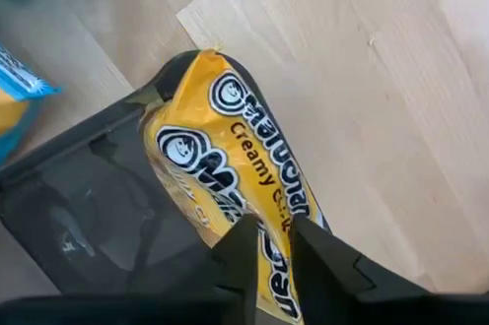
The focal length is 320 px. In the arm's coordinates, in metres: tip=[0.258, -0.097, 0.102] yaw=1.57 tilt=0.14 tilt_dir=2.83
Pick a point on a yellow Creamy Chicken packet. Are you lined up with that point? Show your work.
Yellow Creamy Chicken packet: at (227, 170)
Where the gripper would land: (277, 222)
Offset right in the image ≈ -0.019 m
Offset up in the image ≈ 0.019 m
Image right, in the arm's axes = (cos(yaw), sin(yaw)) = (cos(1.57), sin(1.57)) = (0.001, 1.000)
Image up, in the arm's axes = (-sin(yaw), cos(yaw)) = (-1.000, 0.001)
Move = offset right * image right + offset up * image up = -0.019 * (0.001, 1.000) + 0.019 * (-1.000, 0.001) = (-0.019, -0.019) m
New position = tip + move = (0.258, -0.097) + (-0.019, -0.019) = (0.239, -0.116) m
Distance to move = sqrt((-0.019)^2 + (-0.019)^2) = 0.027 m
Lined up (within 0.02 m)? 0.027 >= 0.02, so no
